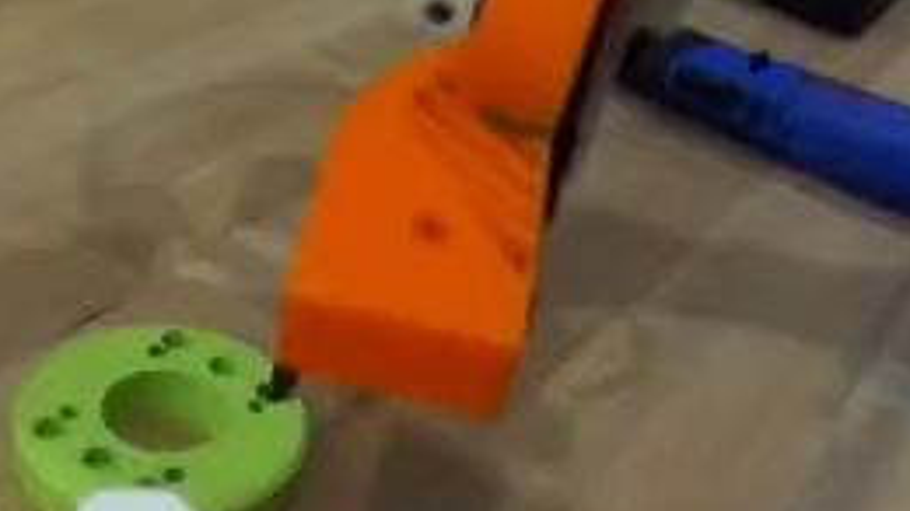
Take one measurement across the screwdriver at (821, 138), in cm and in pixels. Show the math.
Real span ~ 4.4 cm
Opposite edges: (807, 174), (842, 86)
Apparent span = sqrt((842 - 807)**2 + (174 - 86)**2) = 95 px
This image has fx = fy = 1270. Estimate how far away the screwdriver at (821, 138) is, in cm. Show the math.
Distance = focal length * real span / apparent span = 1270 * 4.4 / 95 = 58.8 cm
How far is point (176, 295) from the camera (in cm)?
46.6
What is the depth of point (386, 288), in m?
0.20
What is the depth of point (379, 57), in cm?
65.5
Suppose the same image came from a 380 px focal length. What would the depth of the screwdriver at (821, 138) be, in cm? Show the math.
Distance = focal length * real span / apparent span = 380 * 4.4 / 95 = 17.6 cm
